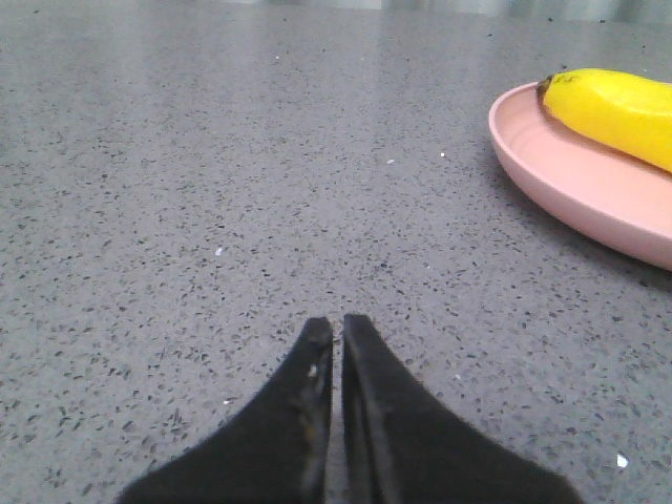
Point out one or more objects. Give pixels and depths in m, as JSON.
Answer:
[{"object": "plate", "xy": [566, 177], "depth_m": 0.278}]

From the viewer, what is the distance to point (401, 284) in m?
0.206

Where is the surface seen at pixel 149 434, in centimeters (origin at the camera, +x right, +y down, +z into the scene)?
(-5.3, 5.8, 14.9)

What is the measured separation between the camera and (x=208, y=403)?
0.517 ft

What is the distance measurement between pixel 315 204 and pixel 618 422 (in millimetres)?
152

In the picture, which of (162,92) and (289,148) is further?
(162,92)

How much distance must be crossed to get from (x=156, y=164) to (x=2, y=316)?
118 mm

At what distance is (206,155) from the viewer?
0.951 feet

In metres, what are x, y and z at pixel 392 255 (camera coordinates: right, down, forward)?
(0.024, 0.010, 0.221)

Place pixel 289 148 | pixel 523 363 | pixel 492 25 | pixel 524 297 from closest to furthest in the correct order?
1. pixel 523 363
2. pixel 524 297
3. pixel 289 148
4. pixel 492 25

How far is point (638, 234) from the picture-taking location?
197mm

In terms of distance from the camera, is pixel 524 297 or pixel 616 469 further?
pixel 524 297

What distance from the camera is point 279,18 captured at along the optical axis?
56.5 centimetres

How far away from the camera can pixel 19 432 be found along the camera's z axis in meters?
0.148

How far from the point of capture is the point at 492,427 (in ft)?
0.508

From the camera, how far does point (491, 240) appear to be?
232mm

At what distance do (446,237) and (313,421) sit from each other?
0.567 ft

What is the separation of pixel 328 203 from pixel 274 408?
18.4cm
